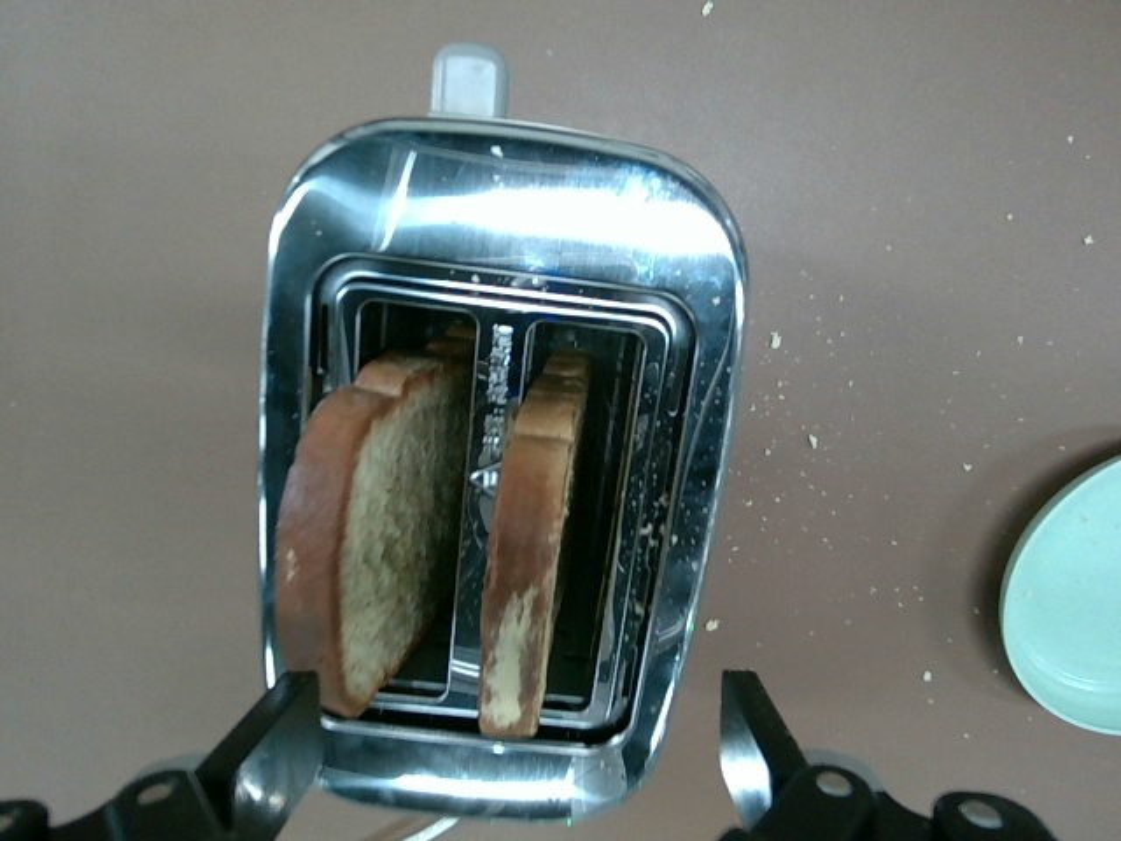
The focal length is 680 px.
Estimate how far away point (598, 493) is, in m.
0.232
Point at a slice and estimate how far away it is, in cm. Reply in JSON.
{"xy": [538, 459], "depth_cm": 18.5}
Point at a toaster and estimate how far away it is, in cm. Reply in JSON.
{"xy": [543, 237], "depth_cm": 19.8}
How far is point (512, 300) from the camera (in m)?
0.204
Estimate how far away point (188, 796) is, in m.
0.102
